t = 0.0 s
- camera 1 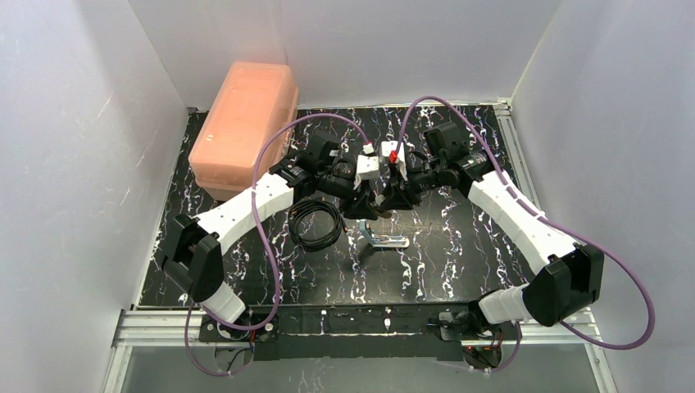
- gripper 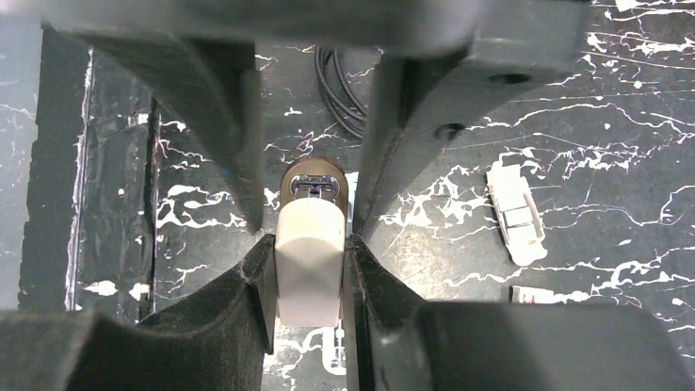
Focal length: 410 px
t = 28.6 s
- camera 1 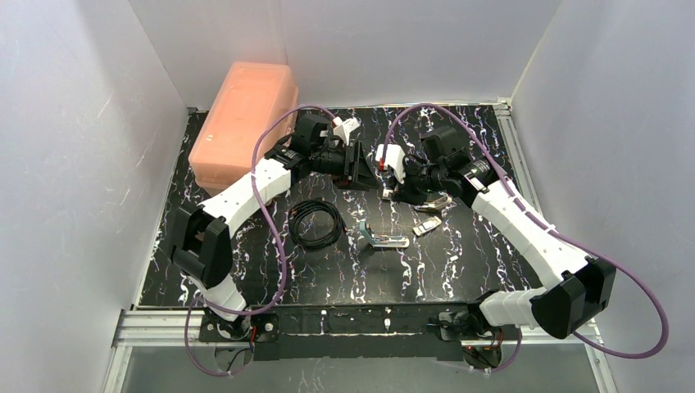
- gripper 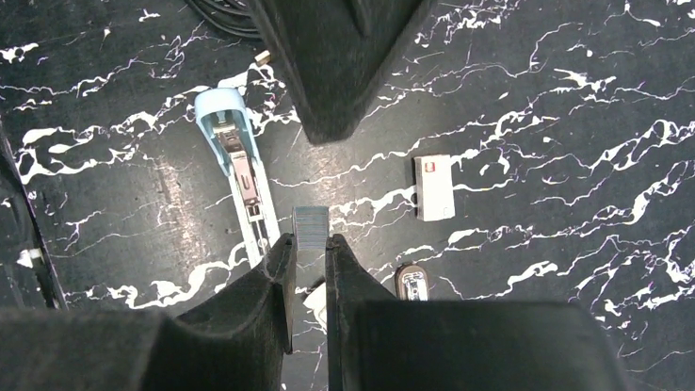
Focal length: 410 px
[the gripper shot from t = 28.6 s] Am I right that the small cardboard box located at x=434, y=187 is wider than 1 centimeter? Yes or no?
yes
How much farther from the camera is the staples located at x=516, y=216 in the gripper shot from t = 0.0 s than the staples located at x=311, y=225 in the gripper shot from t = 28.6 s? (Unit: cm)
20.0
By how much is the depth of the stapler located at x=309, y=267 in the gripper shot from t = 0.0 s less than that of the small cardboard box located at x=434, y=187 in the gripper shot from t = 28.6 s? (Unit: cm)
21.7
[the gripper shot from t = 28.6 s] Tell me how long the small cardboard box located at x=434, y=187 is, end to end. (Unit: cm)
5.5
